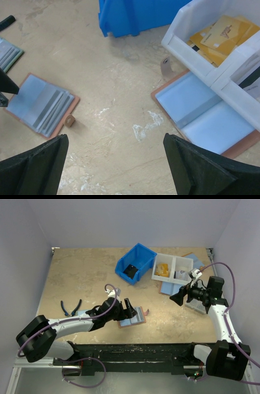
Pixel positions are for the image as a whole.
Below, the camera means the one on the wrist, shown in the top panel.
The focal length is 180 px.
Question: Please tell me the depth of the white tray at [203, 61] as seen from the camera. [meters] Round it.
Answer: 0.29

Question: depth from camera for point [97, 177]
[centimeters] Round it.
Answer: 29

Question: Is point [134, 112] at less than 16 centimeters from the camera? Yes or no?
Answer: no

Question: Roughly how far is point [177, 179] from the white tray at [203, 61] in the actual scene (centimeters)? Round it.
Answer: 22

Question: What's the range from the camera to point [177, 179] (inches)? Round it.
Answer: 5

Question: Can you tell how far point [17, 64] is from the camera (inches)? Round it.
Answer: 17

